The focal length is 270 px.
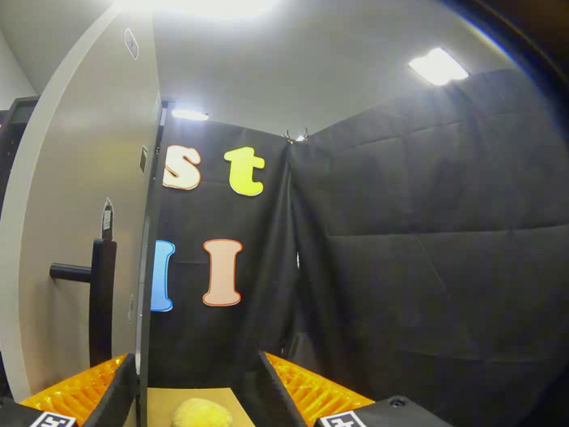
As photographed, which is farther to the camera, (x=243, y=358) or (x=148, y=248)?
(x=243, y=358)

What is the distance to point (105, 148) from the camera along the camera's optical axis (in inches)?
6.62

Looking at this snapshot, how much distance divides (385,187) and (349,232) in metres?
0.186

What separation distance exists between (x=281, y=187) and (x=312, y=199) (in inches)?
6.76

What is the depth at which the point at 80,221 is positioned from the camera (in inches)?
5.14

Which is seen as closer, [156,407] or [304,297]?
[156,407]

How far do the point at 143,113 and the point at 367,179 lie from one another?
2.160 feet

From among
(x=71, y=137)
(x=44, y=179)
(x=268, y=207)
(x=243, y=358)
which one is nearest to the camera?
(x=44, y=179)

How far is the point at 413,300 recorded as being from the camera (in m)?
0.564

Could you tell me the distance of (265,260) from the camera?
2.978ft

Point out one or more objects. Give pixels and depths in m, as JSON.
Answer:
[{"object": "cabinet door", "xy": [82, 218], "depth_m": 0.132}]

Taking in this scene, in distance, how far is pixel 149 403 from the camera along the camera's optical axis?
0.456 m

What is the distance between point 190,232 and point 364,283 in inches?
22.65

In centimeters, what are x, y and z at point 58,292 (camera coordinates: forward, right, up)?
(9.7, -12.2, -4.8)

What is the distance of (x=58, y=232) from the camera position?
0.330 ft

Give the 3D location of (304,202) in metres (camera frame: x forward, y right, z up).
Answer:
(0.941, 0.074, 0.043)

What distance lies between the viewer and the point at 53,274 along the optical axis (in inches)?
3.59

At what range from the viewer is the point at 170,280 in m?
0.742
